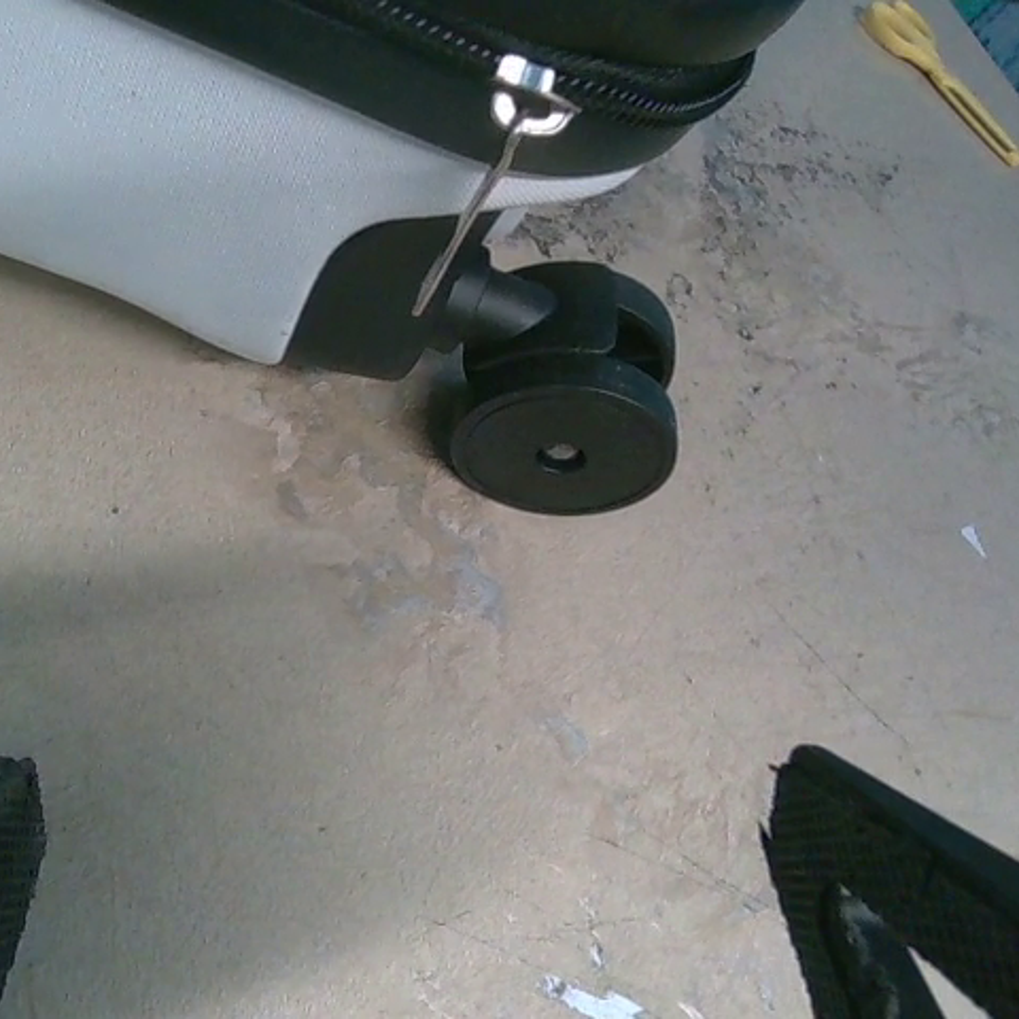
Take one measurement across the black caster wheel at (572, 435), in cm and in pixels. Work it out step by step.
Real size: about 5.3 cm
Edges: (453, 435), (676, 435)
Size in the image = 676 - 453 = 223 px
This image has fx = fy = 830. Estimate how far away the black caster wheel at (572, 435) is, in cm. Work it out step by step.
Distance from the camera = focal length * real size / size in the image = 830 * 5.3 / 223 = 19.7 cm
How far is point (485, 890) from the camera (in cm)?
18.5
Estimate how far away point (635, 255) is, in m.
0.31
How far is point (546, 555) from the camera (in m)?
0.23
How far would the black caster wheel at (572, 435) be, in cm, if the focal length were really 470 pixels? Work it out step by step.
Distance from the camera = focal length * real size / size in the image = 470 * 5.3 / 223 = 11.2 cm
